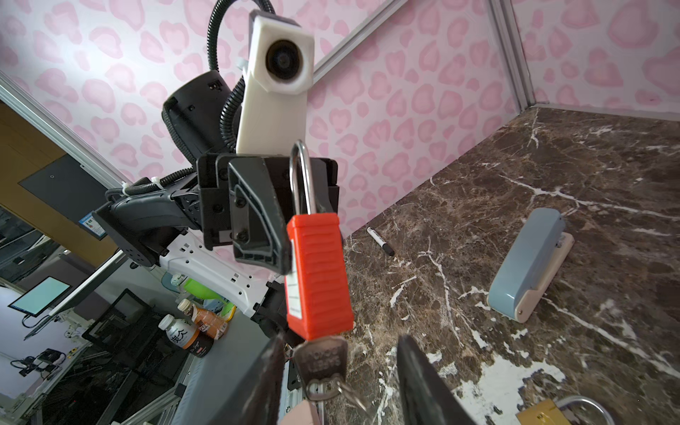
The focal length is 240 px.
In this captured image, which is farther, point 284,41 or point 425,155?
point 425,155

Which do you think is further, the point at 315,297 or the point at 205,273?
the point at 205,273

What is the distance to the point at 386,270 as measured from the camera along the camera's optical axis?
539mm

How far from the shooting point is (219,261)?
1.512 ft

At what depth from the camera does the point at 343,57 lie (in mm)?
569

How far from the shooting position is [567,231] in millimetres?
360

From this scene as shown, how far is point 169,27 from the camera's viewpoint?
1.790 ft

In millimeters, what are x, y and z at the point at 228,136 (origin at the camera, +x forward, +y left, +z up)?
(203, 94, 61)

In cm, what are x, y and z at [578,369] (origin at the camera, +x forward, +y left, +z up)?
(25.8, -26.1, -15.8)

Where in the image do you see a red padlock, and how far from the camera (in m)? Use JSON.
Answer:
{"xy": [316, 272], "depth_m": 0.094}

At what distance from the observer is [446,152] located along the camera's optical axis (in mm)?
729

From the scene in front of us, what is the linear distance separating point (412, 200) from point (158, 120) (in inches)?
27.65

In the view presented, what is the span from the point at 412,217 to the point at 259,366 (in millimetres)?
578

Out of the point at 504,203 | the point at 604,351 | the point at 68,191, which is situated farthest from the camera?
the point at 68,191

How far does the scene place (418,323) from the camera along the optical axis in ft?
1.332

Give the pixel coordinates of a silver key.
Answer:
(321, 358)

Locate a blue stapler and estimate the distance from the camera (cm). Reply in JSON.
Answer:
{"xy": [530, 265], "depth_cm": 30.7}

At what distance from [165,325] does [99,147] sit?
1.637ft

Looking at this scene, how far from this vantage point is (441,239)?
50.0cm

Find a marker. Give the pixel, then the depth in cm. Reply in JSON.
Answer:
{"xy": [380, 241], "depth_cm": 60.4}

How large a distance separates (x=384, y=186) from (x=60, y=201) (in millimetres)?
959
